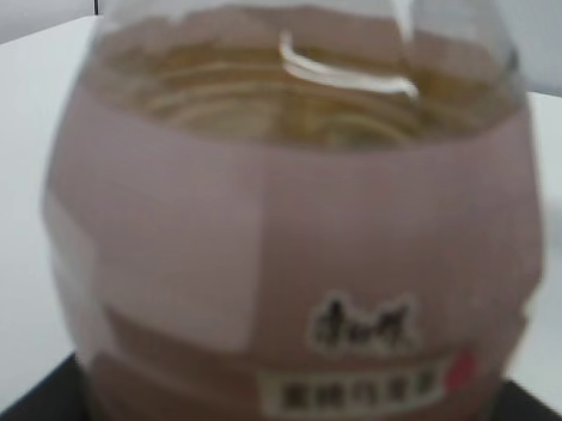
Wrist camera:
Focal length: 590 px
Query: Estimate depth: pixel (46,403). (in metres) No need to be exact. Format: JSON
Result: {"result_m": 0.08}
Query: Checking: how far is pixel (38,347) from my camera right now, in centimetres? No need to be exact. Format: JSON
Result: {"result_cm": 24}
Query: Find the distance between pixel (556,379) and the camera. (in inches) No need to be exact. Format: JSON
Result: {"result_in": 10}
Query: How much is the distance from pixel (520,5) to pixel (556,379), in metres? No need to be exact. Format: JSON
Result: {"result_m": 0.39}
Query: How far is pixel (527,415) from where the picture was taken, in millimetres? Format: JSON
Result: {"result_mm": 79}
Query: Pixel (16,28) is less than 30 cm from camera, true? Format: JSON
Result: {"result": false}
